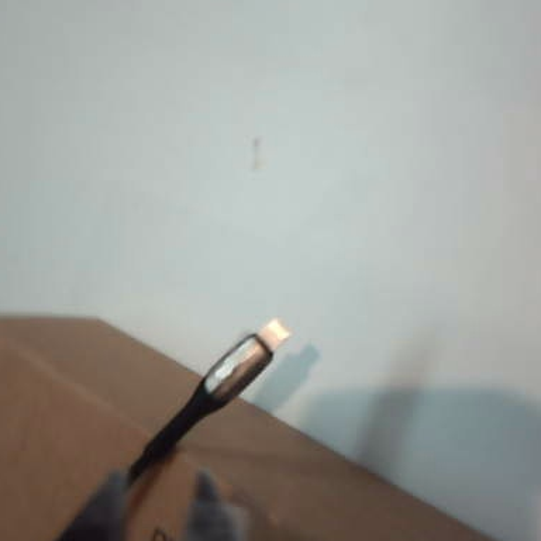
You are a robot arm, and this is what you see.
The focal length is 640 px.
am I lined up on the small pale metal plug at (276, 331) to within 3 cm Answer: nope
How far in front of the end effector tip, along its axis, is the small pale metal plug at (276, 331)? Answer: 8.2 cm
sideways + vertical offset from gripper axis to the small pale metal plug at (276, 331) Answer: right by 2.4 cm, down by 3.2 cm
